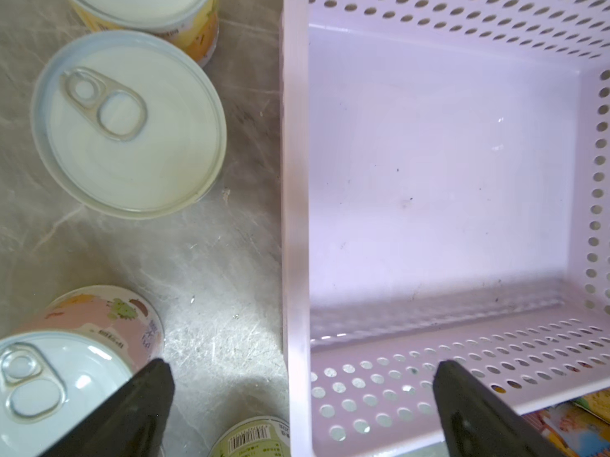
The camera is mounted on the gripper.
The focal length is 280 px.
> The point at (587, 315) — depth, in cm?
About 29.1 cm from the camera.
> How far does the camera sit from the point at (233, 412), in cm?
The point at (233, 412) sits about 20.9 cm away.
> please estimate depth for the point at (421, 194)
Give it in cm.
I'd say 23.9 cm.
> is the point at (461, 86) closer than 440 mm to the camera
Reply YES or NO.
YES
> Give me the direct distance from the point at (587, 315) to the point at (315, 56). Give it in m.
Approximately 0.356 m.
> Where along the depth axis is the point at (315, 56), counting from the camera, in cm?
19.8 cm.
